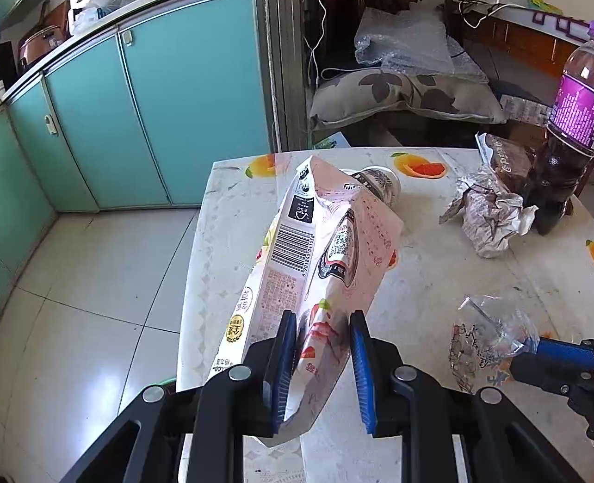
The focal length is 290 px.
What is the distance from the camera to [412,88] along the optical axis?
1.805 feet

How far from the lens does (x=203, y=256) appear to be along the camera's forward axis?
0.801ft

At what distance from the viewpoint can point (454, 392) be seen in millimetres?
68

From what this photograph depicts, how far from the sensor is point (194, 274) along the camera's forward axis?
9.14 inches

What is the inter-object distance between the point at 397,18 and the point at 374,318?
0.907m

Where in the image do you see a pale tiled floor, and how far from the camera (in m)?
[82,299], 0.775 m

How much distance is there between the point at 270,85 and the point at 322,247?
40.6 cm

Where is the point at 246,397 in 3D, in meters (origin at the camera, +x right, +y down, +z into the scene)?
(-0.015, 0.045, 0.073)

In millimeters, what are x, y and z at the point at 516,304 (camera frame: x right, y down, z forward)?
(184, 52, 184)

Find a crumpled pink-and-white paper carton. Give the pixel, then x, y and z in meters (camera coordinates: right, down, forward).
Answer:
[322,244], at (0.012, 0.002, 0.134)

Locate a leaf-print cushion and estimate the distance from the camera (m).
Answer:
(405,92), 0.552 m

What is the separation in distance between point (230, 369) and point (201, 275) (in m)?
0.162

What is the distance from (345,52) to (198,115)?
0.447 m

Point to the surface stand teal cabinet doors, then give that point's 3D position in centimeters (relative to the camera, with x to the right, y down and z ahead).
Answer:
(147,92), at (-44.6, -43.4, 66.5)

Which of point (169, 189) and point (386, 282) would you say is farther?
point (169, 189)

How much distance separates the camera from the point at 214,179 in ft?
1.067

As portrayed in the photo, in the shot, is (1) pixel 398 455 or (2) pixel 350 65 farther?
(2) pixel 350 65

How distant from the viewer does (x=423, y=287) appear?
0.680ft

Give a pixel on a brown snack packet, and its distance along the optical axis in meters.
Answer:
(507,160), 0.279 meters

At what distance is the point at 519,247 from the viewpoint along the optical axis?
22.5cm

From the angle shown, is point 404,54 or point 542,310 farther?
point 404,54

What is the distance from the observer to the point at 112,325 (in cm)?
70.7
